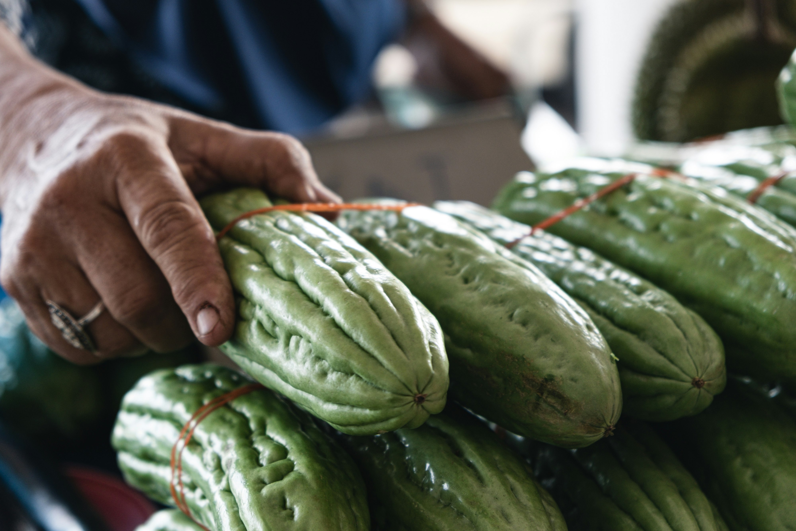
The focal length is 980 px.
Q: the silver ring at [75, 325] how wide
Use cm.
A: around 2.1 centimetres
Q: closer to camera: the glossy green vegetable at [622, 318] or the cardboard box?
A: the glossy green vegetable
